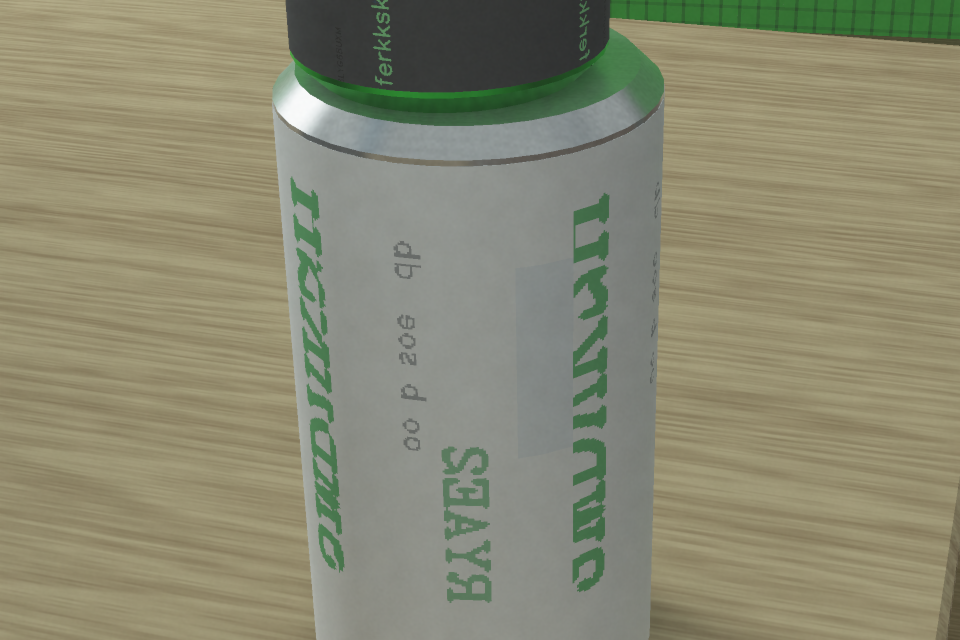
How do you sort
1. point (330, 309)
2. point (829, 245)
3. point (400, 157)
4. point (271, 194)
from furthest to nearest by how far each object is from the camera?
point (271, 194) > point (829, 245) > point (330, 309) > point (400, 157)

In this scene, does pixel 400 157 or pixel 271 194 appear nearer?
pixel 400 157

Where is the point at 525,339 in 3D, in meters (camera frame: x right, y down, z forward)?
(0.007, 0.003, 0.290)

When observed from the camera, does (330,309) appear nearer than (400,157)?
No

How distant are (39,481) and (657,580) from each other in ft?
0.475

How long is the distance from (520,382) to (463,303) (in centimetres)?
1.8

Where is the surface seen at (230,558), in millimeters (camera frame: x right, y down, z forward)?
(-54, 51, 385)

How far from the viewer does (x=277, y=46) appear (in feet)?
2.199

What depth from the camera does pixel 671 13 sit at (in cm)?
309.9

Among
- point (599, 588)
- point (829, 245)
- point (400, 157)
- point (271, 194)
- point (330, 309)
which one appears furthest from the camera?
point (271, 194)

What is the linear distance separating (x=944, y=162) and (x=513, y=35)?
1.057 feet

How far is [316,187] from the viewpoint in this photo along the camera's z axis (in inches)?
11.32

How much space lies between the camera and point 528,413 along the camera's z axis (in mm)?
297

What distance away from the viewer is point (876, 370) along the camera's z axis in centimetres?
44.9

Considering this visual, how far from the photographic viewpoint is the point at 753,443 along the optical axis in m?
0.421

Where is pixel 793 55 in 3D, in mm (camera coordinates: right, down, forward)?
(113, -96, 649)

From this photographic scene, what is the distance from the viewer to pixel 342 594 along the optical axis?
32.7cm

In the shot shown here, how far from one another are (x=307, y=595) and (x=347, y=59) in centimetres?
13.8

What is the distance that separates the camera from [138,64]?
65.7cm

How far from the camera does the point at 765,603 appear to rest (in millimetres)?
367

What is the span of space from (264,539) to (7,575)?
0.055 metres

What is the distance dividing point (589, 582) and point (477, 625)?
21 millimetres
